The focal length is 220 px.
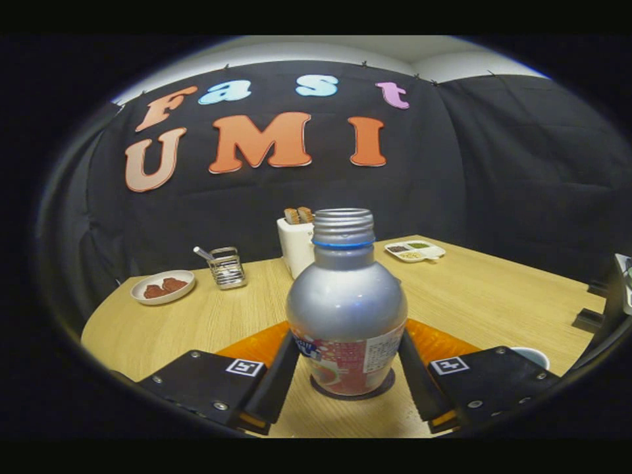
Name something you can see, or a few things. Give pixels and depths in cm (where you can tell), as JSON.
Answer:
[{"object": "bottle", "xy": [345, 309], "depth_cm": 8.8}, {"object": "dark round coaster", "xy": [382, 389]}]

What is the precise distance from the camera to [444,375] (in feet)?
0.178

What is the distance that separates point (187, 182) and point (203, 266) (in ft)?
1.001

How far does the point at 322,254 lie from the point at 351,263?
0.014 meters

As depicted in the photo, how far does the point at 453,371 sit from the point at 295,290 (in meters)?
0.086

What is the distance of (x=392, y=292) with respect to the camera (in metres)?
0.095

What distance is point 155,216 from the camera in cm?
54.9

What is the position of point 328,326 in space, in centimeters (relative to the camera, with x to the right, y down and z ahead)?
(0.5, 4.6, 8.9)

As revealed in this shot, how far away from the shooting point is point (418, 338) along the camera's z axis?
0.320 ft

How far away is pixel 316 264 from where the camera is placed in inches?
4.12

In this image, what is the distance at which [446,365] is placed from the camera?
60 millimetres

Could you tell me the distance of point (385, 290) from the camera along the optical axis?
0.094 m

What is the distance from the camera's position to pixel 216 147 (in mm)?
538

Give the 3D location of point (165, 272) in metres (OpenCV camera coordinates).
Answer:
(-0.454, 0.114, 0.523)

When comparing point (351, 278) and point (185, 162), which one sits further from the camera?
point (185, 162)

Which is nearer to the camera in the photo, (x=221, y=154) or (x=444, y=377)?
(x=444, y=377)

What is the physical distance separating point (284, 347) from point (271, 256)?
58.3cm
